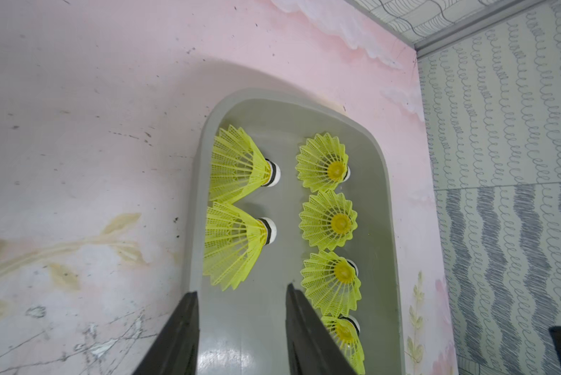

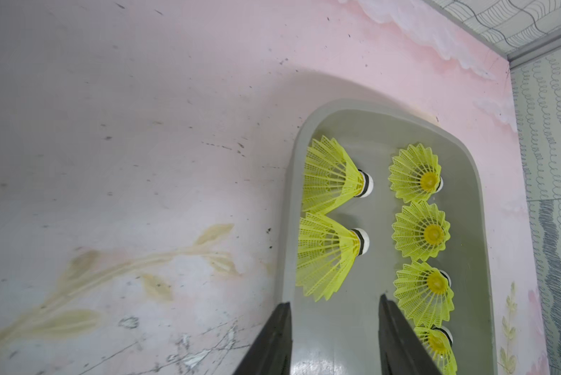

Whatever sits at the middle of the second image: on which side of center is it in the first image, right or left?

Left.

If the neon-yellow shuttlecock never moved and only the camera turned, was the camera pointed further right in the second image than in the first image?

No.

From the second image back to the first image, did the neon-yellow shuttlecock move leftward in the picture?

Yes.

